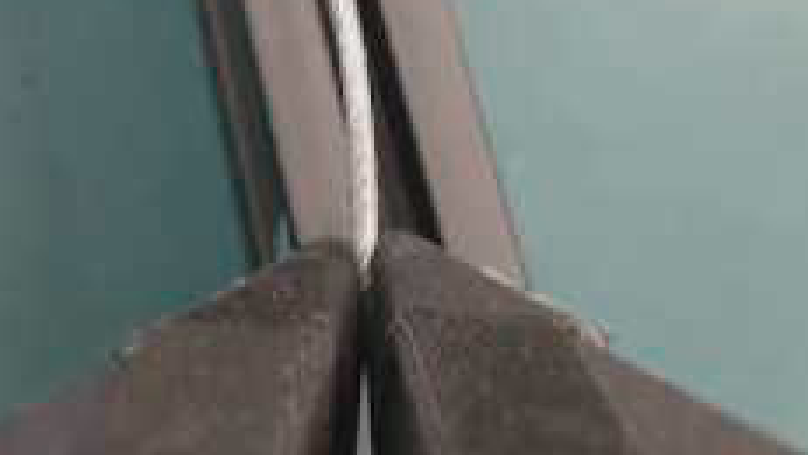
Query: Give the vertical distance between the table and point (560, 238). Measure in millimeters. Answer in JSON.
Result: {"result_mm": 0}
